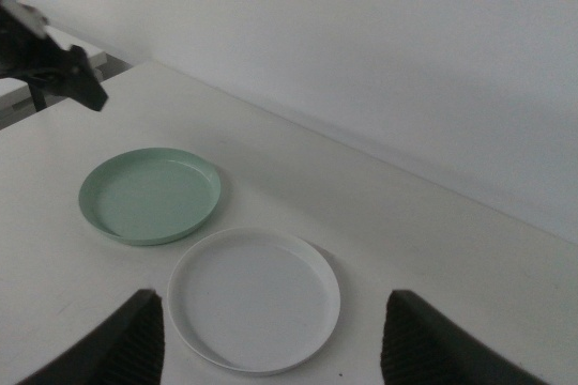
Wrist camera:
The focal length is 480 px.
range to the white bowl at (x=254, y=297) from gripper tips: 0.43 m.
